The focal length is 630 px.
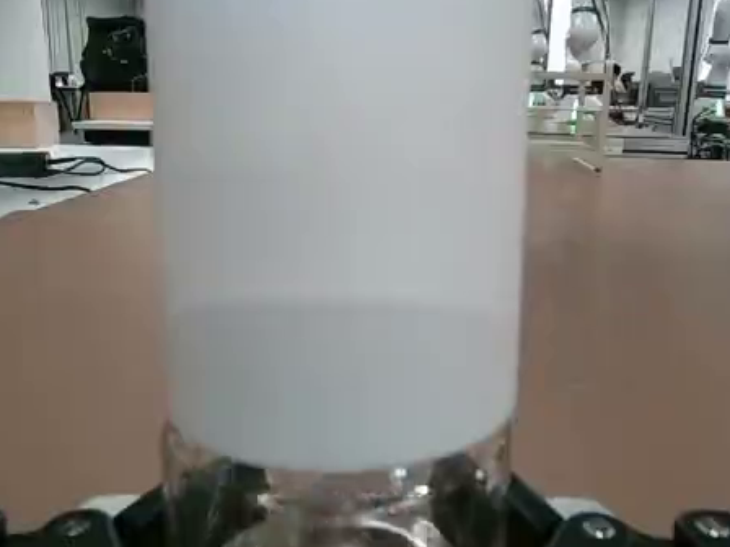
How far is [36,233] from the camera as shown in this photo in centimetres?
56.0

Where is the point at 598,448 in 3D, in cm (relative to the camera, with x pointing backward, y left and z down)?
(-23.8, -8.8, 6.6)

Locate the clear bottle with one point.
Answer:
[329,538]

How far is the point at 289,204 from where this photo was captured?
0.081 m

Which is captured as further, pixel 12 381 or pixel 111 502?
pixel 12 381

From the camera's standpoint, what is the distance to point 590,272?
18.22 inches

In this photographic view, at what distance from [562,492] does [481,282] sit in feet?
0.491

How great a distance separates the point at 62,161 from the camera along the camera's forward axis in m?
1.027

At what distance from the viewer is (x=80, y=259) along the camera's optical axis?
0.480m

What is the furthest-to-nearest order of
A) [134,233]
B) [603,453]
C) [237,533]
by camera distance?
[134,233], [603,453], [237,533]

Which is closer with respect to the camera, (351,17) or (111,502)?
(351,17)

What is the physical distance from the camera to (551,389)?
285mm

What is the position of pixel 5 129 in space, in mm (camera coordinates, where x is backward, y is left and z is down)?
(-1307, 737, -297)

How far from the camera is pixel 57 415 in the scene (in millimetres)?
259

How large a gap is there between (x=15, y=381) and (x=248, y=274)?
0.249 meters

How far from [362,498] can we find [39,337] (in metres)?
0.293

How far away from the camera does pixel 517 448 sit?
0.781 feet
